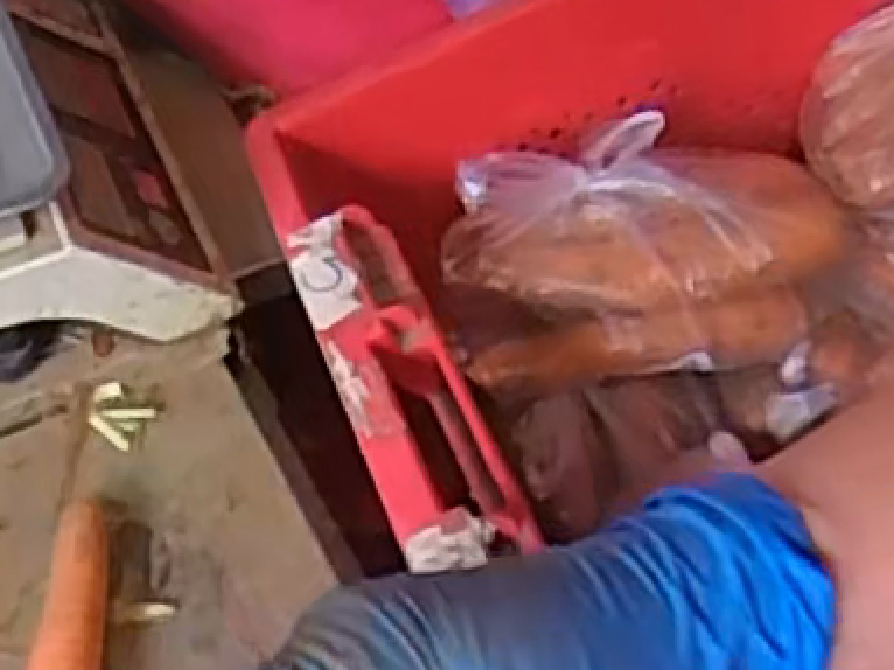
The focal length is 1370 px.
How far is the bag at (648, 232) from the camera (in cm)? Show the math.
Endpoints: (441, 276), (855, 232)
Actual span: about 22.1 cm
Apparent span = sqrt((855 - 441)^2 + (276 - 232)^2) = 416 px
Distance from the camera = focal length * actual span / apparent span = 1370 * 22.1 / 416 = 72.8 cm
